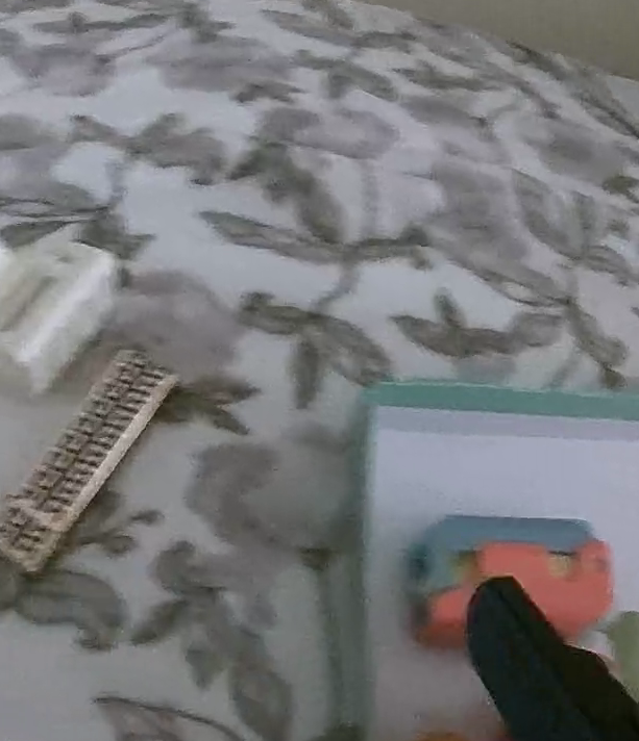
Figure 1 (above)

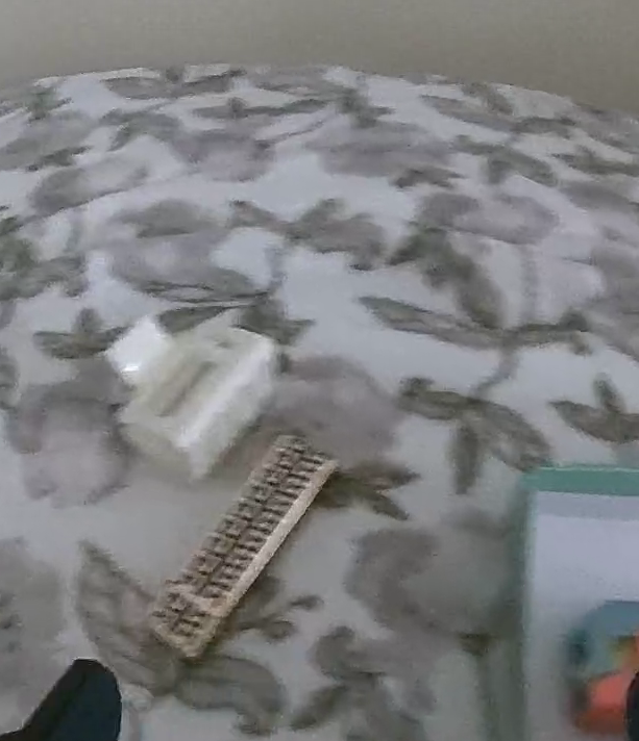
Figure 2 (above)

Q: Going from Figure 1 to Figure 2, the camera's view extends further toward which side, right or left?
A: left
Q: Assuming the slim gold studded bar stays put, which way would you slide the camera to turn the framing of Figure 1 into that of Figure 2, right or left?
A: left
